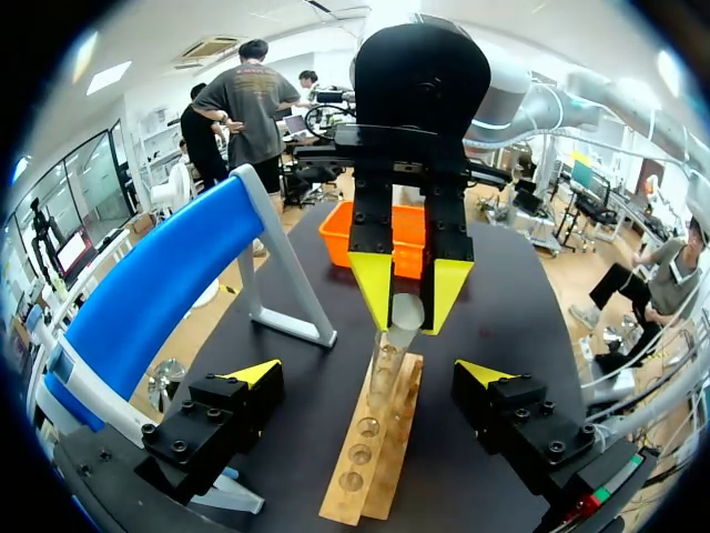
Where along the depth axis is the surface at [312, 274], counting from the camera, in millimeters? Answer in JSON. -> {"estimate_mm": 485}
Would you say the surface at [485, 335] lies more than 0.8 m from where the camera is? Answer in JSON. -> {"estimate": false}
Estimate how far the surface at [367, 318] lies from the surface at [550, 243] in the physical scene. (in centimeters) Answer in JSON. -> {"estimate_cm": 231.4}
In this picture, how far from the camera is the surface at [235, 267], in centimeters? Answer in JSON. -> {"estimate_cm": 171.5}
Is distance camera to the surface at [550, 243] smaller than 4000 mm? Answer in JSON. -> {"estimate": true}
